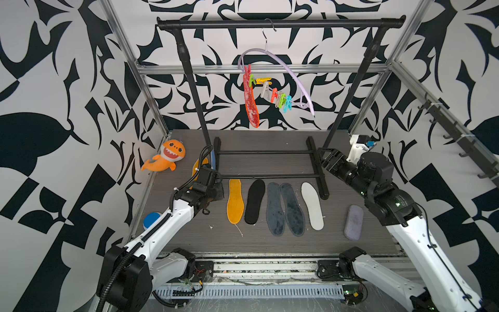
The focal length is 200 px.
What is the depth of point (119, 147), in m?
0.855
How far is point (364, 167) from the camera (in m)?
0.473
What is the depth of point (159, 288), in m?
0.722
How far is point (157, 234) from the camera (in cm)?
46.1
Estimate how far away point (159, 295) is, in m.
0.707
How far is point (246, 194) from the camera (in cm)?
95.9
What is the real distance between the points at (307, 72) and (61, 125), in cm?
98.3
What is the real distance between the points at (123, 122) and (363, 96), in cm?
121.9
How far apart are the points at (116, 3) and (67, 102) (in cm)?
44.9
